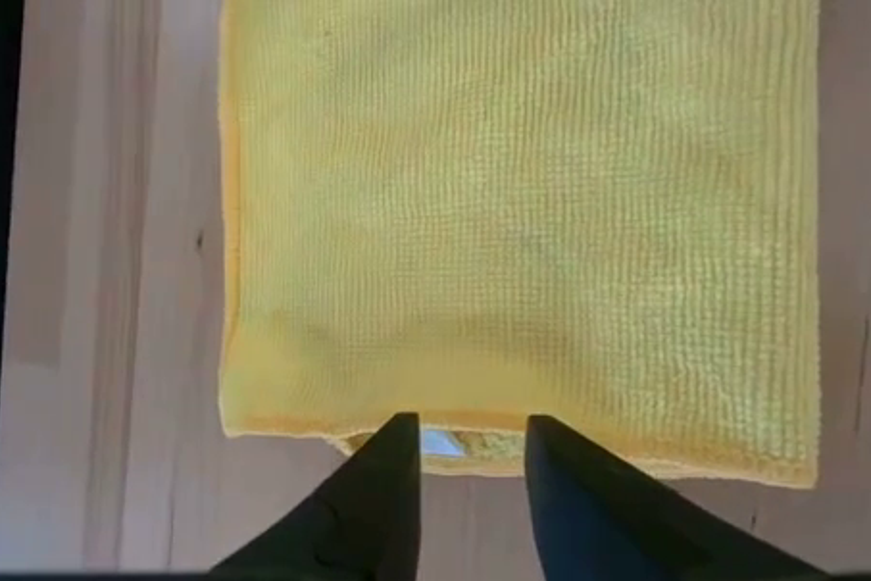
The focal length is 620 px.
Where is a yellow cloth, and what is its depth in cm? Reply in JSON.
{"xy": [522, 166], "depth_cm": 14.3}
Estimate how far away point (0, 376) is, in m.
0.275
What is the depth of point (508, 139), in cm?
14.4
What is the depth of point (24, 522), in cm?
26.7
